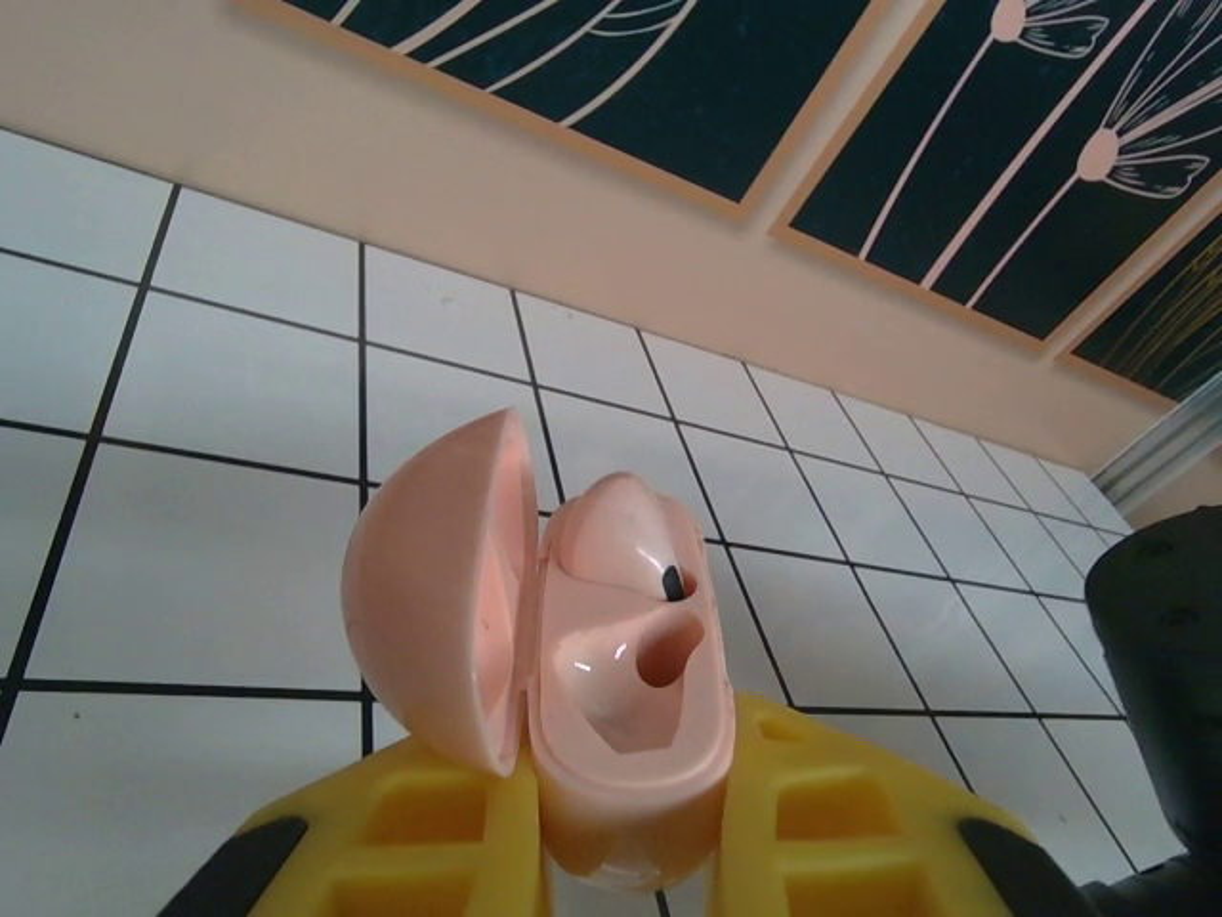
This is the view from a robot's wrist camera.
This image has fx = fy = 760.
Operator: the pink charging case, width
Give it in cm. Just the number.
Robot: 4.3
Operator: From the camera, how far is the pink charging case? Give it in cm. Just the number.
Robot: 7.9
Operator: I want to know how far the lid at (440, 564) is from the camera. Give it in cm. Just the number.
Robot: 6.7
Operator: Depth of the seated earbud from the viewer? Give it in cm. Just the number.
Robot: 8.5
